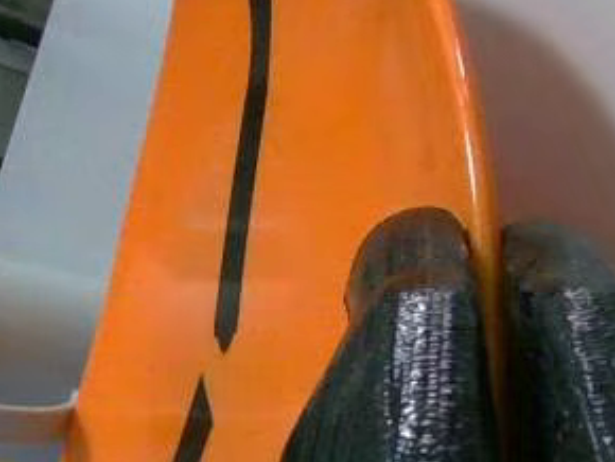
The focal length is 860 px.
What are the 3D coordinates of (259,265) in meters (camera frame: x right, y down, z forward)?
(-0.010, 0.008, 0.196)

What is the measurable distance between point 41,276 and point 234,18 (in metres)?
0.12

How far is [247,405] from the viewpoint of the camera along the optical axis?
19.2 cm

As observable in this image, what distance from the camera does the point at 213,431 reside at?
20.3 cm

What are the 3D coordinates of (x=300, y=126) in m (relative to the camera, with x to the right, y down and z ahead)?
(-0.001, -0.023, 0.188)

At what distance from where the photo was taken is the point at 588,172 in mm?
122

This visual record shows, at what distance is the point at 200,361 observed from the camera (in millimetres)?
217

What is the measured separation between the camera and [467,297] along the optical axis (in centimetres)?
7.4

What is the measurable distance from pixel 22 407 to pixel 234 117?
11.9cm

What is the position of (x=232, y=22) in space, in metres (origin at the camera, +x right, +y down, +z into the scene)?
(-0.019, -0.055, 0.226)

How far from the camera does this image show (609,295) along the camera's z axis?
0.07m

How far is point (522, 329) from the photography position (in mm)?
71

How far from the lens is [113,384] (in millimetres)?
272

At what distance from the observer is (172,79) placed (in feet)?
0.85
